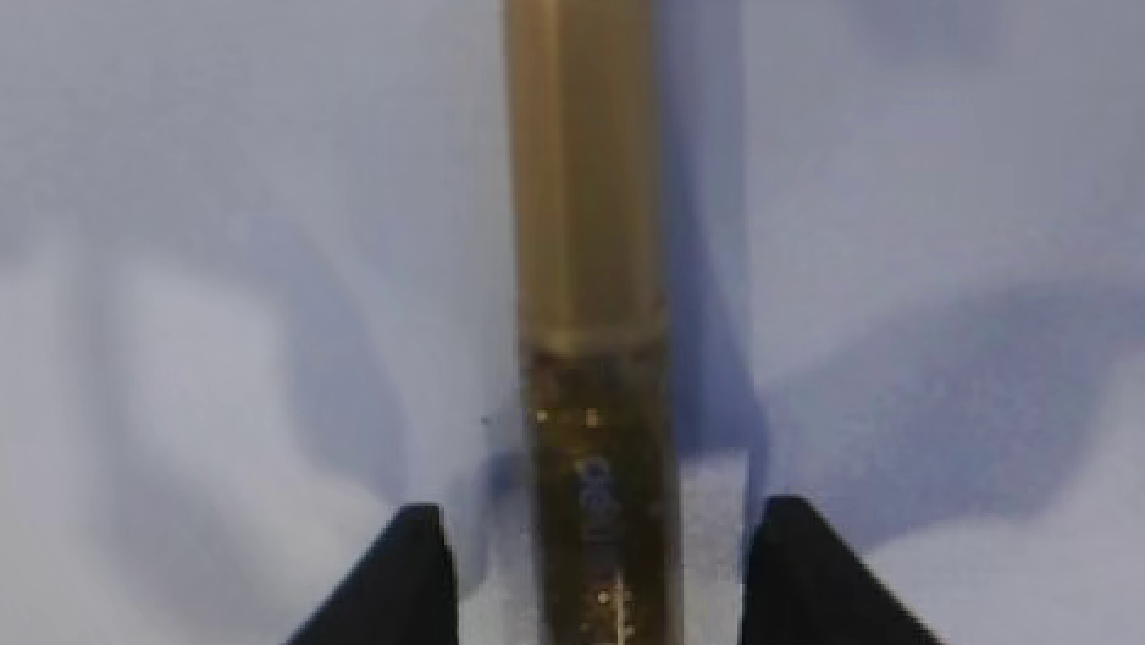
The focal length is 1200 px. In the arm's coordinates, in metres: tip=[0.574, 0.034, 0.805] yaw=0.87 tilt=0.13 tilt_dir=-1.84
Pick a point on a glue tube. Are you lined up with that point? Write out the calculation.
Glue tube: pixel (594, 480)
Spot straight below the gripper: (591, 536)
Gap right in the picture ≈ 0.001 m
Gap up in the picture ≈ 0.013 m
Picture right, in the arm's axes = (cos(yaw), sin(yaw)) = (cos(0.87), sin(0.87)) = (0.645, 0.764)
Picture up, in the arm's axes = (-sin(yaw), cos(yaw)) = (-0.764, 0.645)
Move = gap right × picture right + gap up × picture up = 0.001 × (0.645, 0.764) + 0.013 × (-0.764, 0.645) = (-0.009, 0.009) m
Target = tip + move = (0.574, 0.034) + (-0.009, 0.009) = (0.565, 0.043) m
Distance to move = √((-0.009)² + 0.009²) = 0.013 m
Lined up (within 0.02 m)? 0.013 < 0.02, so yes
